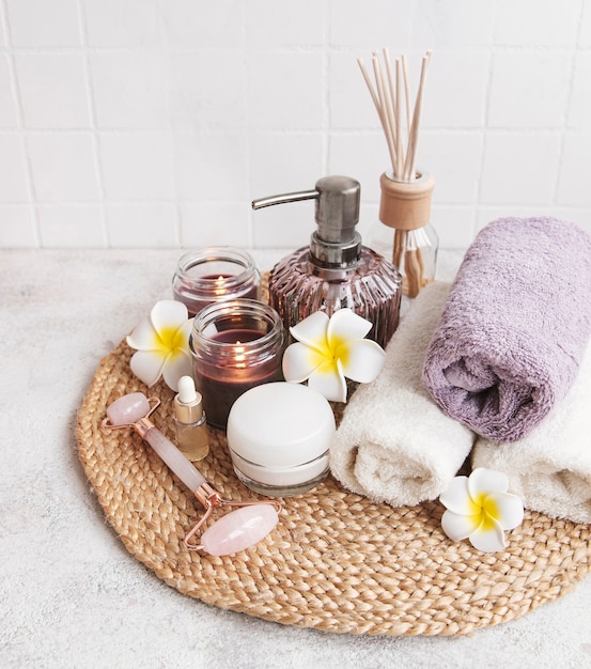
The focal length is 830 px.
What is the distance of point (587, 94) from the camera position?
110 centimetres

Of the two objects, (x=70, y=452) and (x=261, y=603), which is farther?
(x=70, y=452)

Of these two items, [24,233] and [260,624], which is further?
[24,233]

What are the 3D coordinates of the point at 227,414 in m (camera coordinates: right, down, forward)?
(-0.07, 0.08, 0.87)

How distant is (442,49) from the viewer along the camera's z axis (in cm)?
108

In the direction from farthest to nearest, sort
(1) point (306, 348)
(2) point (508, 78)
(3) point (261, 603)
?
(2) point (508, 78)
(1) point (306, 348)
(3) point (261, 603)

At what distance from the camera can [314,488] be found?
2.63 ft

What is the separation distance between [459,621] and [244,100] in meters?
0.74

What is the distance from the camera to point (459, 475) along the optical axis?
824mm

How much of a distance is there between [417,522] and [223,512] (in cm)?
18

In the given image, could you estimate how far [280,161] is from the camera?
3.82ft

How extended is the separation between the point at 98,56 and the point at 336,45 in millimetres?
313

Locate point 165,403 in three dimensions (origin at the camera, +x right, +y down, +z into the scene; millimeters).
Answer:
(-145, 77, 921)

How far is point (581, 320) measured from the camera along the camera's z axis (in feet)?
2.59

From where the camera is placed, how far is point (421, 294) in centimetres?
95

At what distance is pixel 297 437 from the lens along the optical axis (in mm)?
748

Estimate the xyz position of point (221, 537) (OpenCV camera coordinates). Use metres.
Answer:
(-0.06, 0.17, 0.71)

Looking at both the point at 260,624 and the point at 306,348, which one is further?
the point at 306,348

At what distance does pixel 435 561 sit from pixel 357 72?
0.66 meters

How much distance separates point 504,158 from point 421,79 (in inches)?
11.9

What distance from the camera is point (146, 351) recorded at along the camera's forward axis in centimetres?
92

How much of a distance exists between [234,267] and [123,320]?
180mm

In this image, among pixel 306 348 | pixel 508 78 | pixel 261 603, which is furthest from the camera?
pixel 508 78
